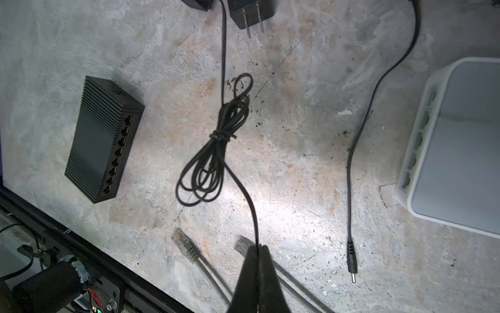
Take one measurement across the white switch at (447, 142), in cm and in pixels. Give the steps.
Physical span ~ 10.2 cm
Endpoints: (447, 65), (447, 224)
Span in pixels = 224 - 65 = 159 px
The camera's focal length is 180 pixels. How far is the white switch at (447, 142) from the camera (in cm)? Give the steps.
Distance = focal length * physical span / span in pixels = 180 * 10.2 / 159 = 11.5 cm
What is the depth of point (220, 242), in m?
0.212
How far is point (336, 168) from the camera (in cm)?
16.2
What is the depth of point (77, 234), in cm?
30.7
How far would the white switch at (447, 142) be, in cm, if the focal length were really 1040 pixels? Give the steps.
Distance = focal length * physical span / span in pixels = 1040 * 10.2 / 159 = 66.7 cm
